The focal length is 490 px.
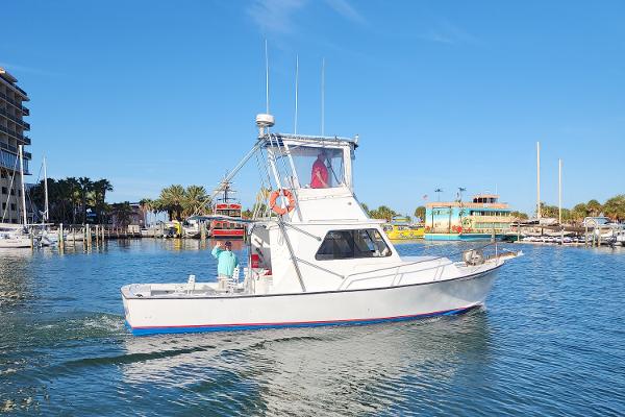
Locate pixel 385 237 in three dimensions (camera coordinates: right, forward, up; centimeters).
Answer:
(201, 1347, -78)

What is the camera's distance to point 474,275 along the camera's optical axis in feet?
46.4

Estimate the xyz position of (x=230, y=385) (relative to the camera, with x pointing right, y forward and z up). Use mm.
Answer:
(-1517, 9125, -3275)

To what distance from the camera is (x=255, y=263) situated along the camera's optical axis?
47.4ft

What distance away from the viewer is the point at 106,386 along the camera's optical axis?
909cm

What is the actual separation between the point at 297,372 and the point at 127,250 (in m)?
45.3

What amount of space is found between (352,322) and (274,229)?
10.5 feet

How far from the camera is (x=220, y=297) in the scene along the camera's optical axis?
12.1 meters

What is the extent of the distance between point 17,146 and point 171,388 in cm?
7487

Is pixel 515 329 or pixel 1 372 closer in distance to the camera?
pixel 1 372

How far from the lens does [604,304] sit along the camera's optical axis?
18000 mm

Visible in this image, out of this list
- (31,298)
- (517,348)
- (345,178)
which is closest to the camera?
(517,348)

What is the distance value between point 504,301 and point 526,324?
430 cm

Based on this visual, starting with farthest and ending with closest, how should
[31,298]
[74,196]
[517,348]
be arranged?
[74,196] → [31,298] → [517,348]

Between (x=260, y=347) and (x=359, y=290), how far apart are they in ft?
9.57

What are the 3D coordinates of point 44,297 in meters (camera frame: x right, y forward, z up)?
(-10.26, 18.81, -3.41)

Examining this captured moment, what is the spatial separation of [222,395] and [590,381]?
7.03 metres

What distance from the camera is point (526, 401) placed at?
8453mm

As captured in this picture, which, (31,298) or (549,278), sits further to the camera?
(549,278)

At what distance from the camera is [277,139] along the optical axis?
43.2 ft

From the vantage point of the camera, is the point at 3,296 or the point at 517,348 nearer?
the point at 517,348

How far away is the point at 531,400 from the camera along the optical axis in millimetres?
8500

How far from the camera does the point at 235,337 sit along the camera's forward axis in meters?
12.1
